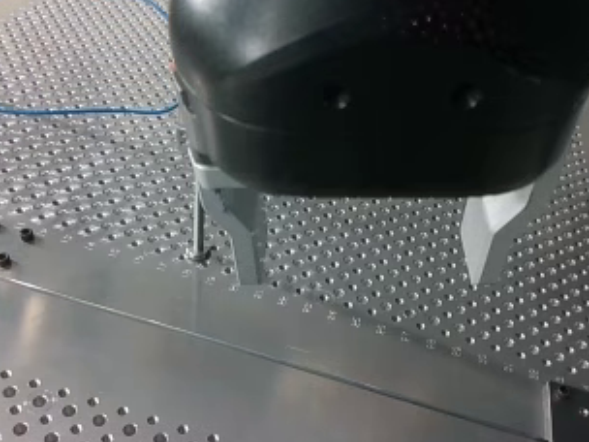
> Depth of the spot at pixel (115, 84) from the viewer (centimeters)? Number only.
66.6
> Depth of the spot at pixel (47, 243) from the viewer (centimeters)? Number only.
47.6
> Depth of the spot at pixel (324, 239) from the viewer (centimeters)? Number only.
52.3
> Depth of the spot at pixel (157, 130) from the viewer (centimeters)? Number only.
61.2
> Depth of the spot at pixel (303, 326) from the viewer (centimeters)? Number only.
44.7
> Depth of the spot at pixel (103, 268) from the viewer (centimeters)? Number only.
46.5
